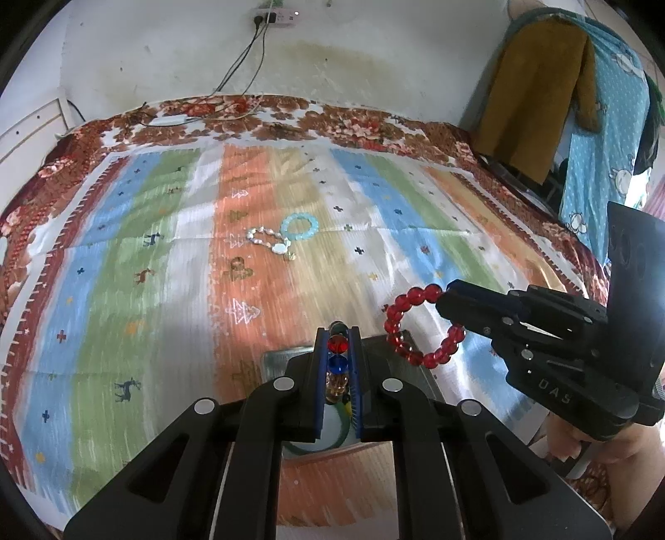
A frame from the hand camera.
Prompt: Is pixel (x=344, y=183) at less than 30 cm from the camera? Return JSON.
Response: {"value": false}

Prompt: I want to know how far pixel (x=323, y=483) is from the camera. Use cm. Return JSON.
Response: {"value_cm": 17.0}

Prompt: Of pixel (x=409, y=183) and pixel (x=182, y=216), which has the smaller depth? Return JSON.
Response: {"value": "pixel (x=182, y=216)"}

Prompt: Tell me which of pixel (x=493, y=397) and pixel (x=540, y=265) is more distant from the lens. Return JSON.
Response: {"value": "pixel (x=540, y=265)"}

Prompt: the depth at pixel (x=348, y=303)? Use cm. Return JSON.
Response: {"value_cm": 33.3}

